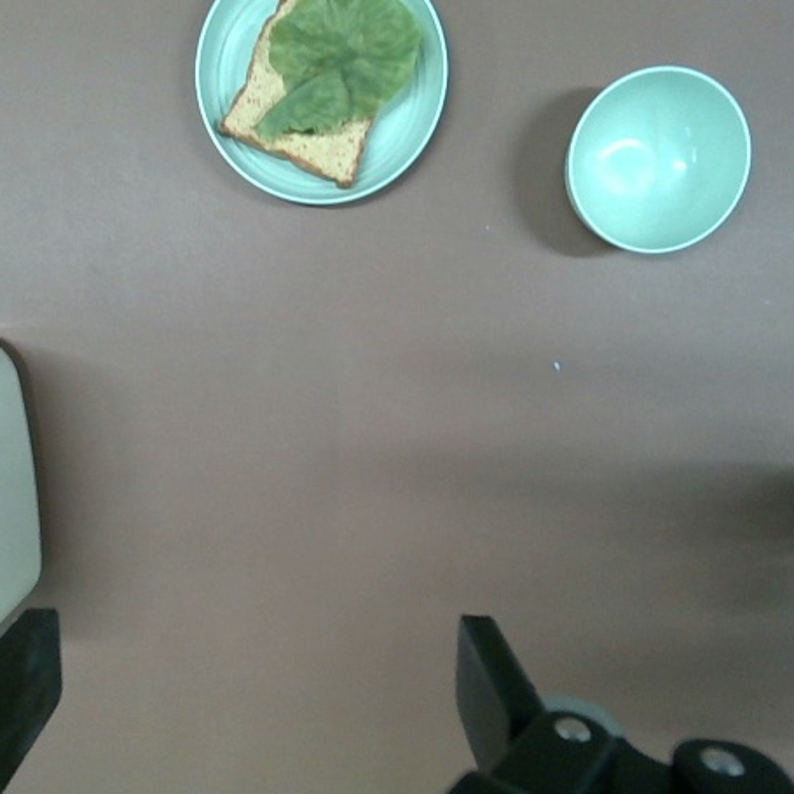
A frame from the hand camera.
Sharing only one half of the picture, left or right, which half would mostly show the pale green bowl located at (658,152)?
Answer:
right
To keep a napkin apart from the pale green bowl located at (658,152), which side of the photo, left or right, should it be placed on?
Answer:
left
